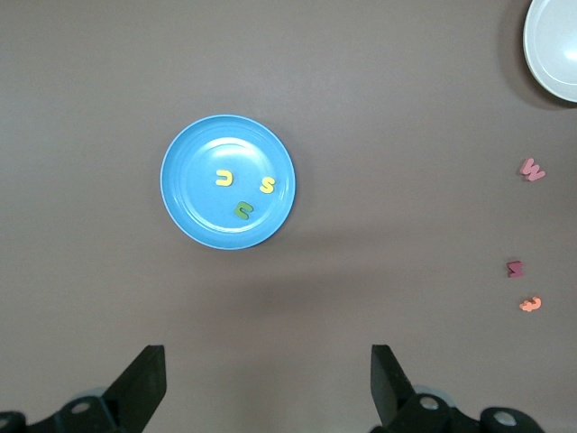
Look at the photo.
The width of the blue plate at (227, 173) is 19.7 cm.
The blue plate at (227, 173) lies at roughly 52.3 cm from the camera.
